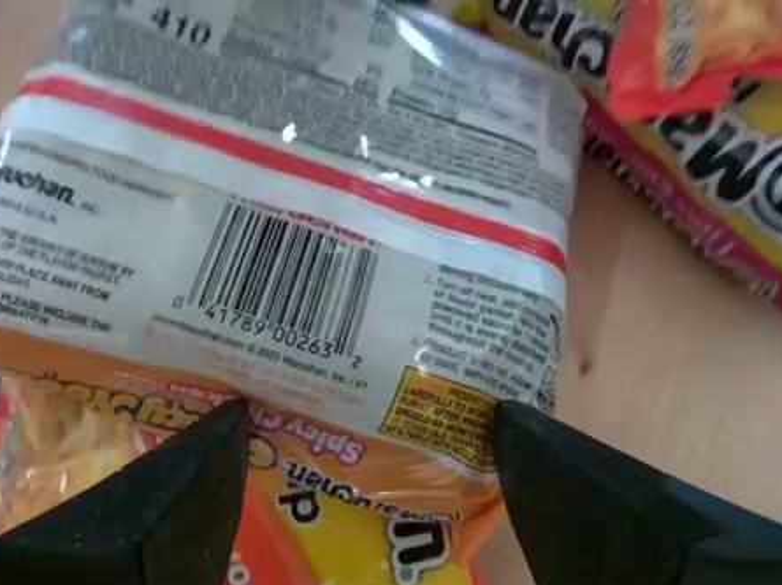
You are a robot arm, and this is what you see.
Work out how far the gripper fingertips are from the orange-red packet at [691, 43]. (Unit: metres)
0.097 m.
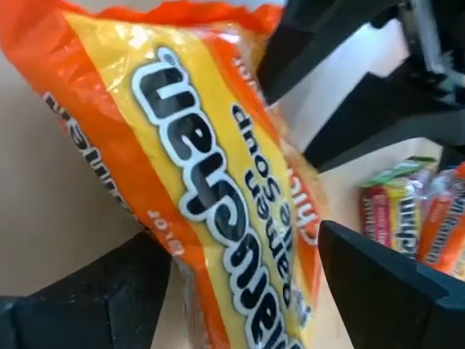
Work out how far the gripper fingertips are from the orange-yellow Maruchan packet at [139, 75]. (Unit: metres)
0.064 m.
